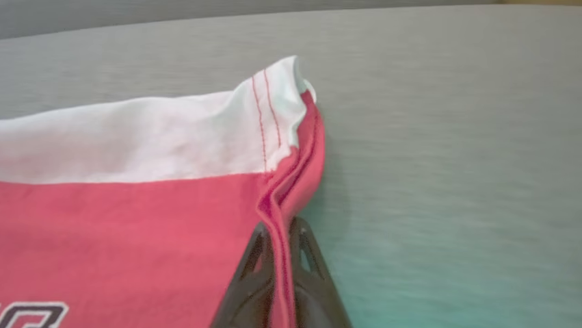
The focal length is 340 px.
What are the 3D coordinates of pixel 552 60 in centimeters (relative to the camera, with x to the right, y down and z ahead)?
(11.9, -4.7, 16.0)

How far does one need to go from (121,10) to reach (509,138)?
33.9 centimetres

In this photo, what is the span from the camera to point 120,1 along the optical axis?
32.2cm

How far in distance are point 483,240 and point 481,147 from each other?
3.8cm

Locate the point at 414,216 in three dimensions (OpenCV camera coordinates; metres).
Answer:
(0.039, 0.017, 0.107)

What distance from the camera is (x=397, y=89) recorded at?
14.9 centimetres

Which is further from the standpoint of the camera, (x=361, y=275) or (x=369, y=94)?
(x=369, y=94)

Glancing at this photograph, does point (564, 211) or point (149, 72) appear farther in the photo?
point (149, 72)

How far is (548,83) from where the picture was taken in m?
0.149

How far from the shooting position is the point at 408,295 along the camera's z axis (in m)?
0.091

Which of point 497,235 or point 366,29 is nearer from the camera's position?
point 497,235

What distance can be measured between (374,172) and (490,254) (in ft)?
0.142

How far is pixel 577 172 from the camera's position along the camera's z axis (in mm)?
118

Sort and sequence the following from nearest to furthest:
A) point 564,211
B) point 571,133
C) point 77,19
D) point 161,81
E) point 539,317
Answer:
point 539,317 < point 564,211 < point 571,133 < point 161,81 < point 77,19

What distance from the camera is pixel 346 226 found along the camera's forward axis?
0.106 meters

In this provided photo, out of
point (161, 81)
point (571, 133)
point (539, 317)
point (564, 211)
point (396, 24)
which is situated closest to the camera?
point (539, 317)

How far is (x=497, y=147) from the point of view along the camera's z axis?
0.125m

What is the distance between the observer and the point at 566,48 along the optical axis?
16.6 cm

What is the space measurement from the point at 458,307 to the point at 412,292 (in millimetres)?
12

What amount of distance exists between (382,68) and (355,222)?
0.084 metres

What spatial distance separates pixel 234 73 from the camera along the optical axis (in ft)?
0.545

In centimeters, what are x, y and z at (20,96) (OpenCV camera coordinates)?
(-13.9, -3.5, 16.9)

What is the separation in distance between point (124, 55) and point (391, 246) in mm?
167
